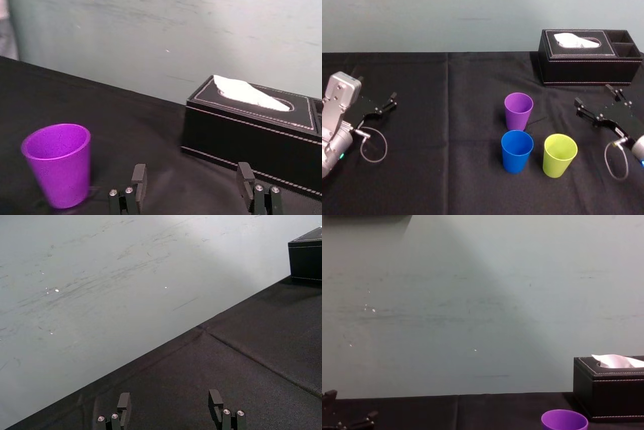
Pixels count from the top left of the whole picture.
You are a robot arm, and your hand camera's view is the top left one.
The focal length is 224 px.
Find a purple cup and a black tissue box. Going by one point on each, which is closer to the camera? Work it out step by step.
Purple cup: at (58, 163), depth ≈ 21.5 cm
Black tissue box: at (266, 133), depth ≈ 28.8 cm
Comparison: 21.5 < 28.8
Closer: purple cup
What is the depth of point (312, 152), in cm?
27.2
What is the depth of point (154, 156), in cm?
34.8
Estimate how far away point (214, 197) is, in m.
0.29
